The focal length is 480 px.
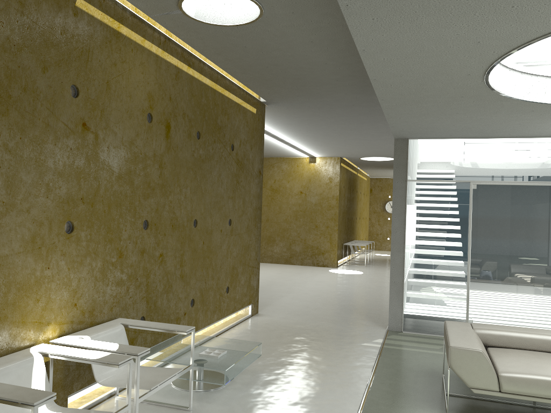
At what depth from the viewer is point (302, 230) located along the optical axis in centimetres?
1447

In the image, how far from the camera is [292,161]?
14.6 meters

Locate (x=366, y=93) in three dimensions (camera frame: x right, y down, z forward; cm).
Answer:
(127, -157, 665)

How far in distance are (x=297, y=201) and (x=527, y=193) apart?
8.75 meters

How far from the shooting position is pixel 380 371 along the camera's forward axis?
4921mm

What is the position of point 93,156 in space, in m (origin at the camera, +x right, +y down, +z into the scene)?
(-1.42, -0.39, 3.73)

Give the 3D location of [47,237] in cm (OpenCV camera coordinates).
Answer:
(-157, 22, 330)

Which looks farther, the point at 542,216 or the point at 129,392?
the point at 542,216

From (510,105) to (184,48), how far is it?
130 inches

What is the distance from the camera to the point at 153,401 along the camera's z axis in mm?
3934

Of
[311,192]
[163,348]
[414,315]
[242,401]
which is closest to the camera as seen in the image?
[242,401]

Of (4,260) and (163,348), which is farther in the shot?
(163,348)

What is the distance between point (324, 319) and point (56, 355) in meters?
4.81

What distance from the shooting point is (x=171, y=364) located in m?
4.37

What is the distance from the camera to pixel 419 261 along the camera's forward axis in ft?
21.6

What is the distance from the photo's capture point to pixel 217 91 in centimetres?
586

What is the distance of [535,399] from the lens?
12.1 ft

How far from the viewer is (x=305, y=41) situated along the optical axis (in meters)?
4.70

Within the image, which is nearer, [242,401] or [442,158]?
[242,401]

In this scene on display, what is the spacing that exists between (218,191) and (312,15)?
260 cm

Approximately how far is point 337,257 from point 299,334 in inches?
317

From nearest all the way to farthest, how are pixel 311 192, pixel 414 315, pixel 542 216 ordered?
pixel 542 216 → pixel 414 315 → pixel 311 192

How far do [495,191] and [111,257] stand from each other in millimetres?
4892
